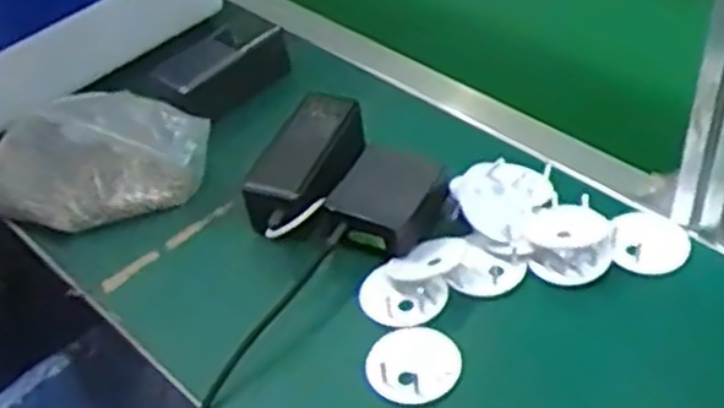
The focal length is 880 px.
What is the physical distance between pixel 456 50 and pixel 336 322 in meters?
0.992

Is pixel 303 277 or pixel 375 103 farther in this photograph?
pixel 375 103

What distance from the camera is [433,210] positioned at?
67.5cm

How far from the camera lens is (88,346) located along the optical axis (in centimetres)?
82.9

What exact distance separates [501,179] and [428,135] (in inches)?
7.13

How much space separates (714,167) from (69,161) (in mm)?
491

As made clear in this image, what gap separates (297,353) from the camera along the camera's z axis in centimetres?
61.8

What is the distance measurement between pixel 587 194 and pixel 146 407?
18.82 inches

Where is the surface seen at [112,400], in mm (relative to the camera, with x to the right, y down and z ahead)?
(-240, 188, 859)

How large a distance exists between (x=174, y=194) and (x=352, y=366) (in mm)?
213

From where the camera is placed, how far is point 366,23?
4.632 feet

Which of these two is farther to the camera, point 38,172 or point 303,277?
point 38,172

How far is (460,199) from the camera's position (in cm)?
65.7

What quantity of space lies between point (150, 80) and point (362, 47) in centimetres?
30.8

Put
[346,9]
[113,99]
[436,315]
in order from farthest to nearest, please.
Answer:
[346,9], [113,99], [436,315]

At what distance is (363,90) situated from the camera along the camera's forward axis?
0.827 m

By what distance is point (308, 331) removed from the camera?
2.049 feet

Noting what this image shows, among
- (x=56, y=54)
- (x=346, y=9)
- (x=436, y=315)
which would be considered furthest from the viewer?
(x=346, y=9)

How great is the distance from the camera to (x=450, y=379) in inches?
23.15

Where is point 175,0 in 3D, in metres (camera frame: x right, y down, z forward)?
(-0.181, -0.197, 0.859)

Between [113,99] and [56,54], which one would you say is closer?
[113,99]

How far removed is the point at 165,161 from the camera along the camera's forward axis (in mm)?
703

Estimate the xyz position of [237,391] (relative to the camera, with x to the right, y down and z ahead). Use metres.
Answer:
(-0.083, 0.125, 0.595)
